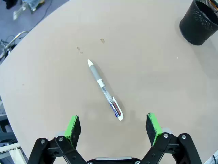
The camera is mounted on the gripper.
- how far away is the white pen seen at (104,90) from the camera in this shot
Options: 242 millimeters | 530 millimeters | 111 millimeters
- 242 millimeters
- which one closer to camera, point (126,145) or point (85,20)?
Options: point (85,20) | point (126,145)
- point (126,145)
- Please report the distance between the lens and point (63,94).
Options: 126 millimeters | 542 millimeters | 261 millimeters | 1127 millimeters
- 261 millimeters
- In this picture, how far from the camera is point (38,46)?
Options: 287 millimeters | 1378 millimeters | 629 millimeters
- 287 millimeters
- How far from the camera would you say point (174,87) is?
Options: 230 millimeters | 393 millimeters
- 230 millimeters
